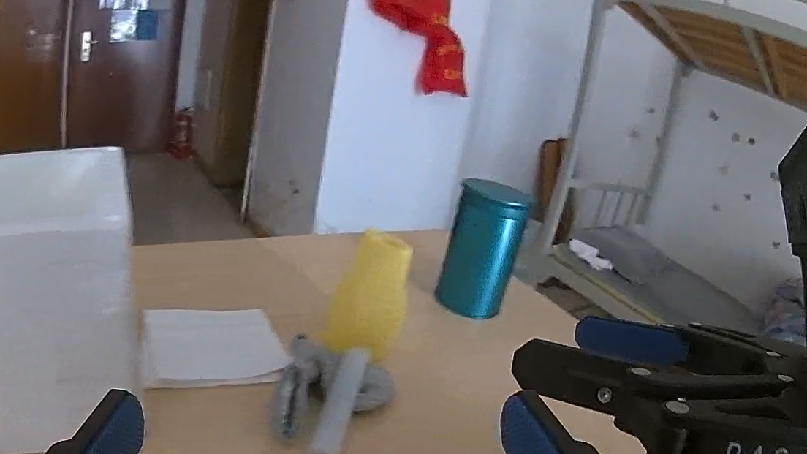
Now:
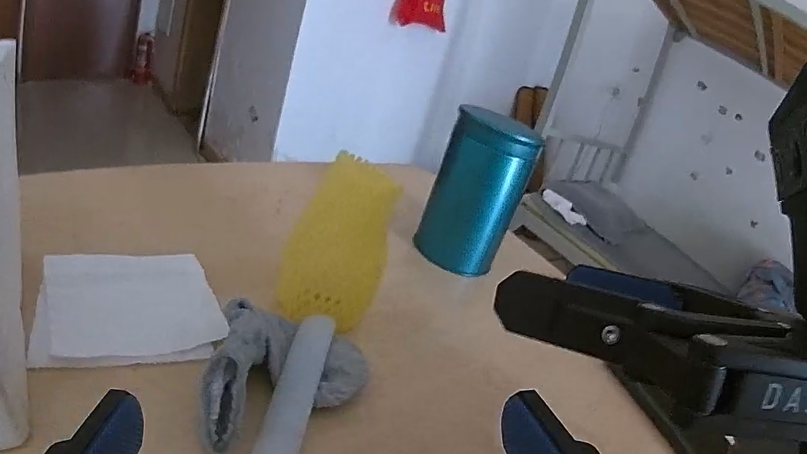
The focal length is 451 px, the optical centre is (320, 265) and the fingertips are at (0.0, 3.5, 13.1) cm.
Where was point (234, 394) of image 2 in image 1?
[298, 398]
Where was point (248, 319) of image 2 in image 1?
[307, 347]
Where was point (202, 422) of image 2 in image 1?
[274, 419]
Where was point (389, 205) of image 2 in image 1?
[407, 267]
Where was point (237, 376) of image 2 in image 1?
[300, 385]
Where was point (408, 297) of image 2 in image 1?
[428, 335]
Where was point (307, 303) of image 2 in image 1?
[348, 340]
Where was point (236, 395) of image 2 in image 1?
[299, 399]
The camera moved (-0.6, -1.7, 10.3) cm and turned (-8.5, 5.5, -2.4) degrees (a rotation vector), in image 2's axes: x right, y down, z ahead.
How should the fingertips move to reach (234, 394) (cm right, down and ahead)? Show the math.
Same point in image 1: (298, 398)
Lens distortion: small
Corrected for the turn = (298, 398) rotated by (8.5, -5.5, 2.4) degrees = (252, 327)
Parallax in y = 327 − 394 = -67 px
Pixels from centre = 327 − 265 = 62 px
Depth = (focal length × move down − pixels from centre × move ahead) / parallax = (451 × (-1.7) − 62 × 10.3) / (-67) = (-766.7 − 638.6) / (-67) = -1405.3 / (-67) = 21.0 cm
Right of the camera ≈ -4.2 cm
Down from the camera ≈ 6.3 cm
Offset = (right, down, depth) − fingertips = (-4.2, 6.3, 21.0) − (0.0, 3.5, 13.1) = (-4.2, 2.8, 7.9) cm
Would closing now pinch that exact spot? no
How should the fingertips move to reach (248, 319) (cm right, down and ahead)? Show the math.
Same point in image 1: (307, 347)
Lens distortion: small
Corrected for the turn = (307, 347) rotated by (8.5, -5.5, 2.4) degrees = (262, 278)
Parallax in y = 278 − 319 = -41 px
Pixels from centre = 278 − 265 = 13 px
Depth = (focal length × move down − pixels from centre × move ahead) / parallax = (451 × (-1.7) − 13 × 10.3) / (-41) = (-766.7 − 133.9) / (-41) = -900.6 / (-41) = 22.0 cm
Right of the camera = (x − centre x) × depth / focal length = (248 − 320) × 22.0 / 451 = -3.5 cm
Down from the camera = (y − centre y) × depth / focal length = (319 − 265) × 22.0 / 451 = 2.6 cm
Offset = (right, down, depth) − fingertips = (-3.5, 2.6, 22.0) − (0.0, 3.5, 13.1) = (-3.5, -0.9, 8.9) cm
Would closing now pinch that exact spot? no
